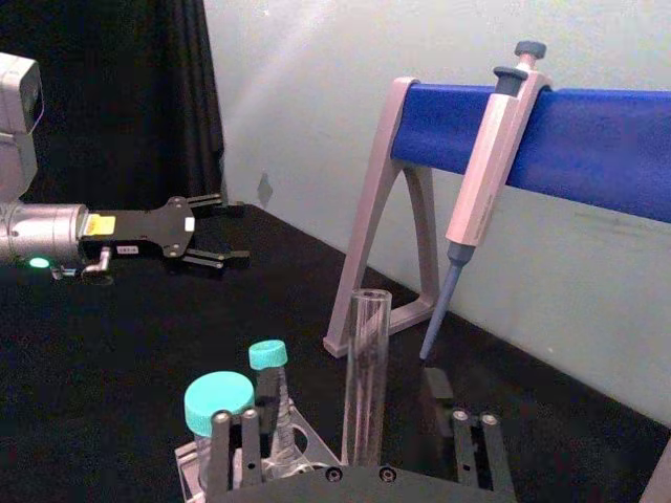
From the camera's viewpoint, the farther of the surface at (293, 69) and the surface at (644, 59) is the surface at (293, 69).
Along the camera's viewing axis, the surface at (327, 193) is 69.6cm out.
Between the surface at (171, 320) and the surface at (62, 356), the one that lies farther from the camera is the surface at (171, 320).
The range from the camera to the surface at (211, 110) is 95.9cm.
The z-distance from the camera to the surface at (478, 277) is 48.1cm.
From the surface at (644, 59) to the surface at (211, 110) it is 85.0cm.
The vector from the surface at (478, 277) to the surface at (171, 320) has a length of 37.1cm.
